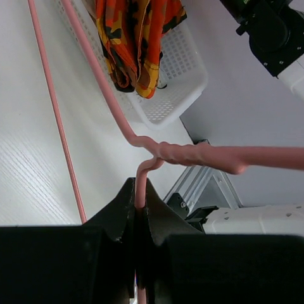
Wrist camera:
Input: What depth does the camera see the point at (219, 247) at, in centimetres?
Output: Looks like 3.3 cm.
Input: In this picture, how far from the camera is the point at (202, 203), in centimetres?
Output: About 70.3 cm.
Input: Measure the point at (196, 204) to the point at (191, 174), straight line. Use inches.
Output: I get 3.3 in.
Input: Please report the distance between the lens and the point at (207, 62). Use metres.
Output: Around 0.604 m.
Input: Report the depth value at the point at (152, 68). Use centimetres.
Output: I'd say 44.2 cm.
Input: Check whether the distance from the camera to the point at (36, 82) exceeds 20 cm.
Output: yep
